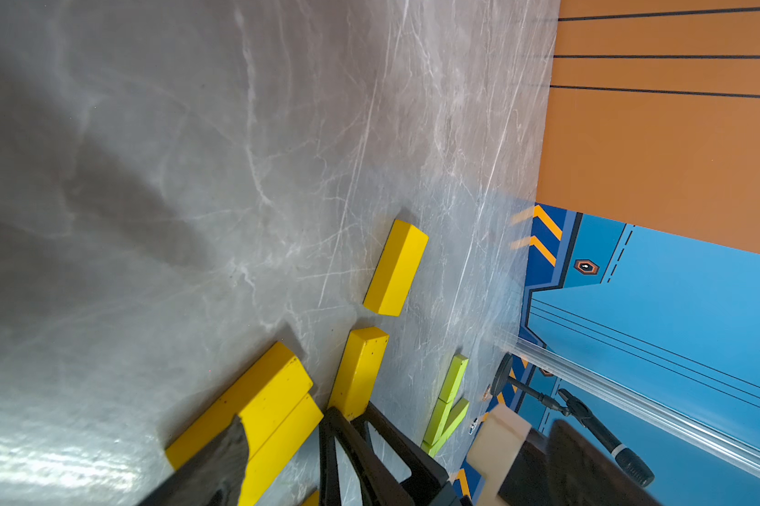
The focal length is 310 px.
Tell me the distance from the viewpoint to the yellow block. roughly 20.6 centimetres
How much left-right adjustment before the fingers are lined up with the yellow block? left: 2.8 centimetres
